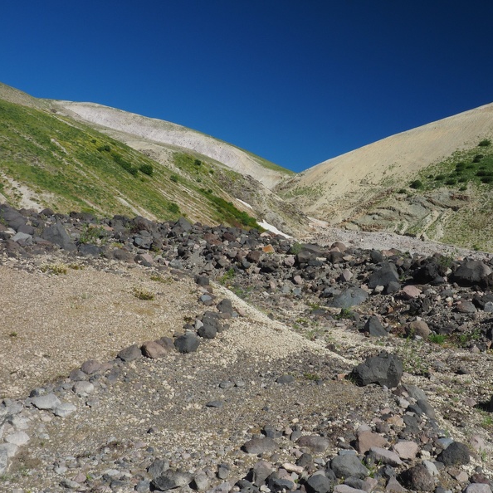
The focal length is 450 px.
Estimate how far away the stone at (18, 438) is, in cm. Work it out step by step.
Opposite edges: (5, 441), (27, 434)
Real span ≈ 35.4 cm
Span in pixels = √((27 − 5)² + (441 − 434)²) = 23 px
Depth = focal length × real span / span in pixels = 450 × 35.4 / 23 = 692.6 cm
